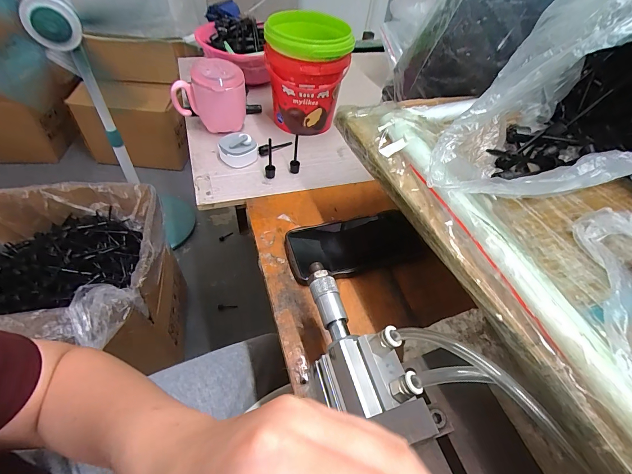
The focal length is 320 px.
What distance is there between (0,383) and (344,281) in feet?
0.955

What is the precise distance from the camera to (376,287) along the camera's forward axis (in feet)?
1.230

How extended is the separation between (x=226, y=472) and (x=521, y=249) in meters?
0.213

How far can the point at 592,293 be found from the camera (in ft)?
0.709

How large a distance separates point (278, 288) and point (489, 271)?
21.6 cm

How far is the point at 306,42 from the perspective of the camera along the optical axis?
442 mm

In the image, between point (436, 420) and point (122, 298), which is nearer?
point (436, 420)

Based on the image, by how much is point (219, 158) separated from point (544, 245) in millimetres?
437

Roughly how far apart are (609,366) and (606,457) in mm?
42

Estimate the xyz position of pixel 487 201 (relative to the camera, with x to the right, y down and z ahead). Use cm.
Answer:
(13.8, -2.8, 25.8)

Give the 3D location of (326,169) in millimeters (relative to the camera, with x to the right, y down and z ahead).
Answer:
(16, -107, 511)

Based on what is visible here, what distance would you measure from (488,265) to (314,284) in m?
0.138

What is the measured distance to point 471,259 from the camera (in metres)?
0.225

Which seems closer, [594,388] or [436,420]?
[594,388]

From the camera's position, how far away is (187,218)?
4.476 feet

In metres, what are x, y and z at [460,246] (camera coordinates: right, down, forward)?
(0.105, 0.007, 0.233)

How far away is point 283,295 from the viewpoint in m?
0.354

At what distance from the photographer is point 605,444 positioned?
156 mm

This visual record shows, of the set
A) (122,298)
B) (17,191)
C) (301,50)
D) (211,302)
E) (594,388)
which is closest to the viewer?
(594,388)

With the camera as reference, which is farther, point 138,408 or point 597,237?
point 597,237

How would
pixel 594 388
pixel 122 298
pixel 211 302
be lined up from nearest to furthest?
1. pixel 594 388
2. pixel 122 298
3. pixel 211 302

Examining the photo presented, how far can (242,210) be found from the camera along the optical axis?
124.4 cm

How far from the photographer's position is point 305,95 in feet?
1.661
